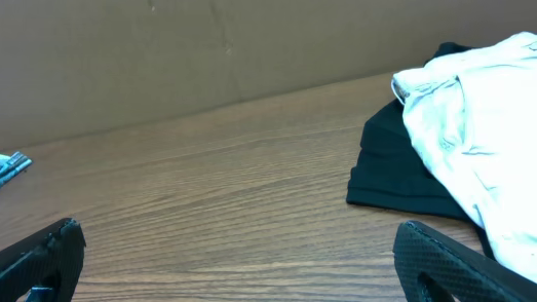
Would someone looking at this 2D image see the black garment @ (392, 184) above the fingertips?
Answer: yes
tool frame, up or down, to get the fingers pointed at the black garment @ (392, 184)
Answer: down
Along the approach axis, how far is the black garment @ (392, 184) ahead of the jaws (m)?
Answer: 0.207 m
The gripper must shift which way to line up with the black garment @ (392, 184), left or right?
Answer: right
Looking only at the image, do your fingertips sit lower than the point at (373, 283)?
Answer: no
